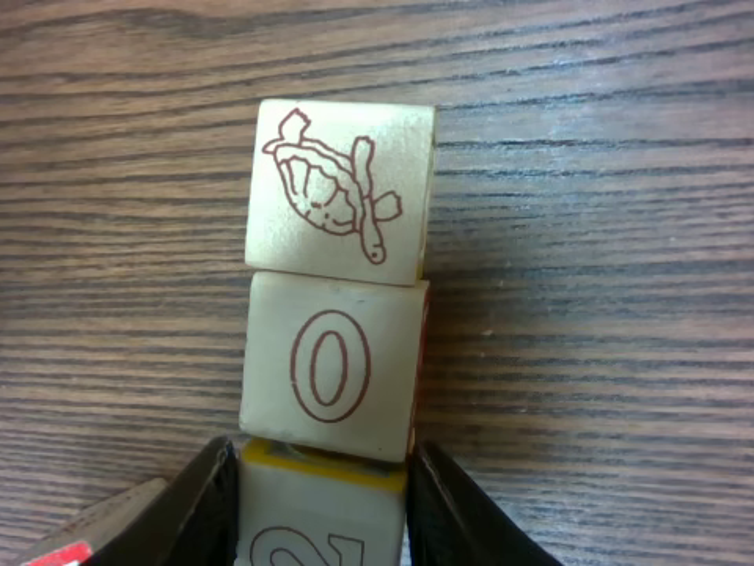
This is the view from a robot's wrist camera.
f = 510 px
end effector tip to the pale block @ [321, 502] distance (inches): 0.3
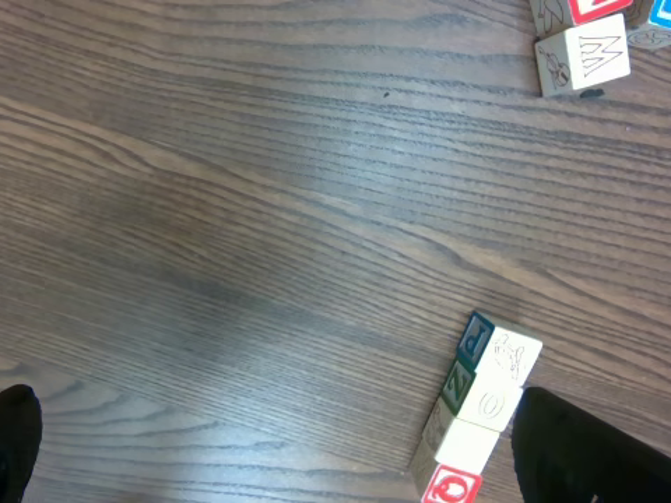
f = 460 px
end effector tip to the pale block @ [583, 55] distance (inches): 9.7
